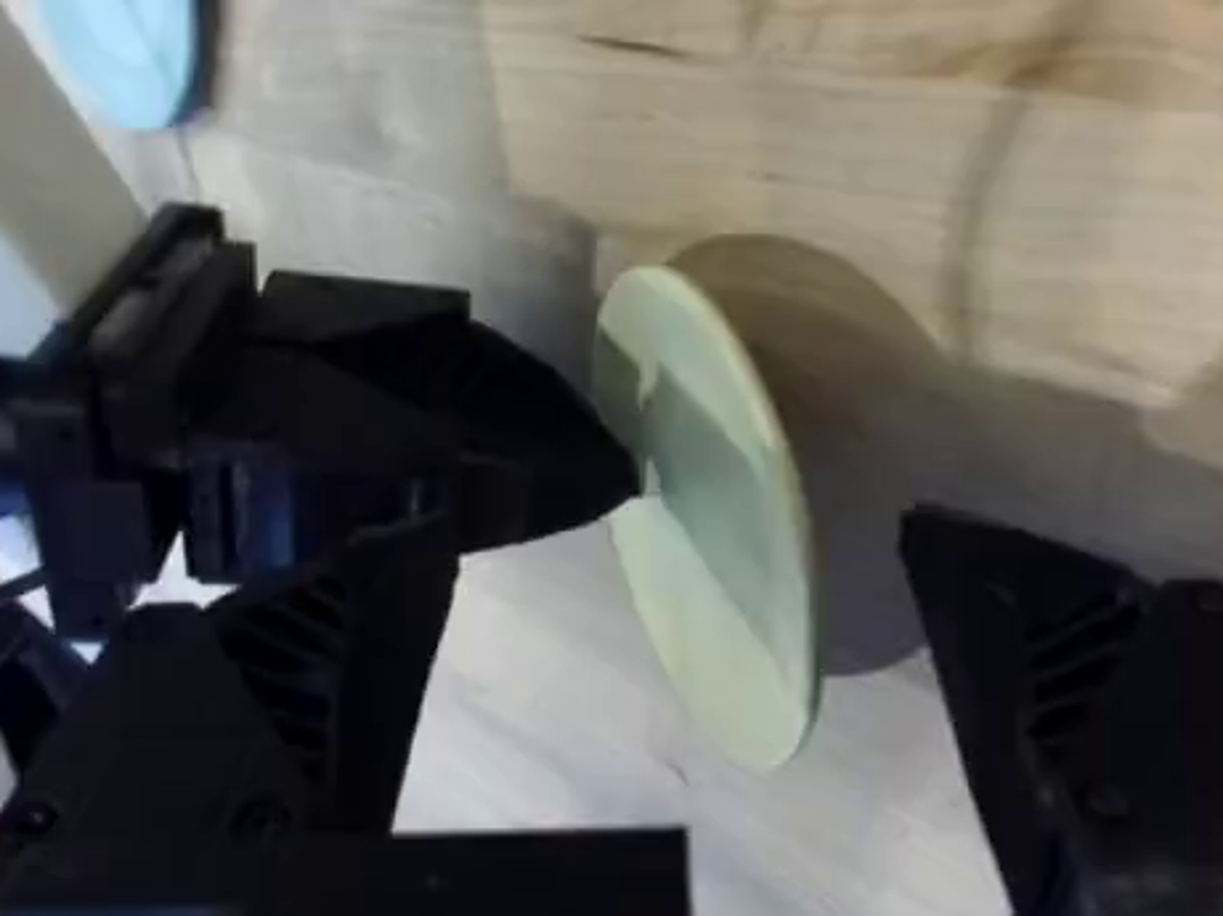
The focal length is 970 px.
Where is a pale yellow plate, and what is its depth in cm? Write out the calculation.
Position in the image: (709, 534)
Endpoints: (674, 272), (744, 763)
Apparent size = √((744 - 674)² + (763 - 272)²) = 496 px
Physical size ≈ 11.1 cm
Distance = focal length × physical size / apparent size = 970 × 11.1 / 496 = 21.7 cm
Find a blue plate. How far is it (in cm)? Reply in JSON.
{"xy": [126, 41], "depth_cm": 34.3}
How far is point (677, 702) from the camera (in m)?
0.295
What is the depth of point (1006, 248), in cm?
18.3
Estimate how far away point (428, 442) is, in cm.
20.5
